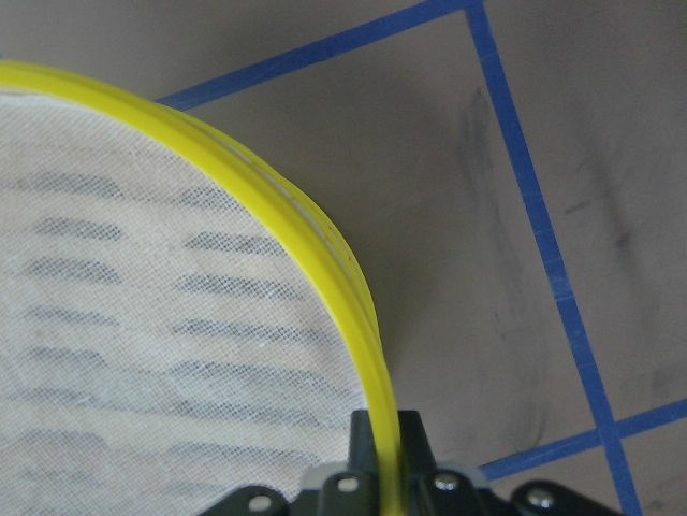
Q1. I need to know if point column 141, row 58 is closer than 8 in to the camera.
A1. No

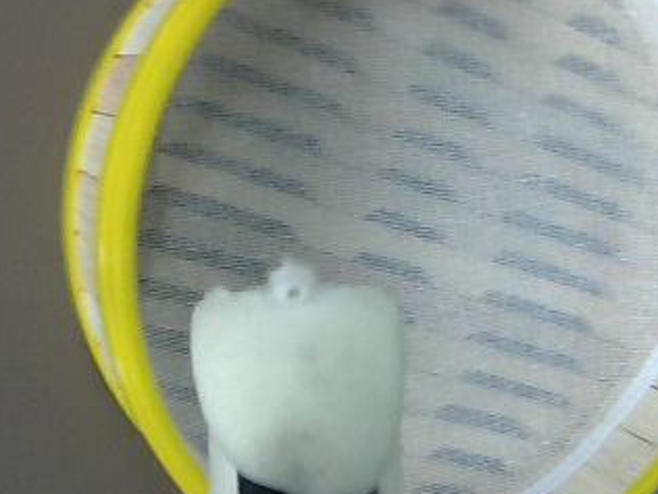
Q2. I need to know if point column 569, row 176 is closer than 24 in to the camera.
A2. Yes

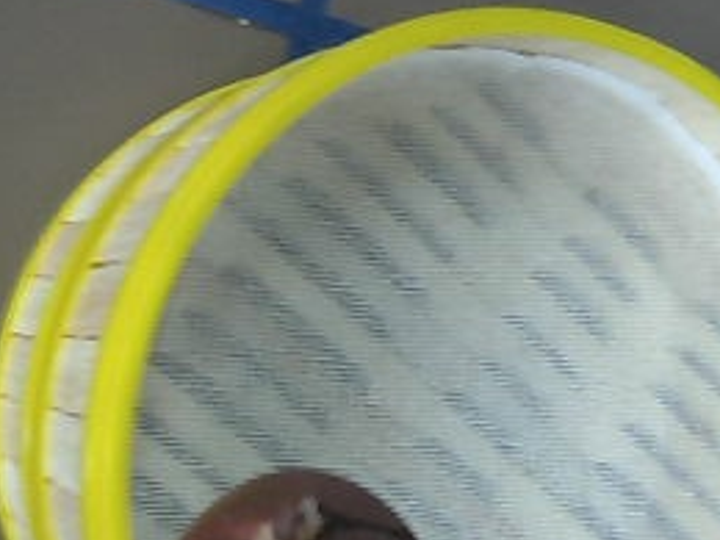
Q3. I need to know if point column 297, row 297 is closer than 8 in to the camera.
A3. No

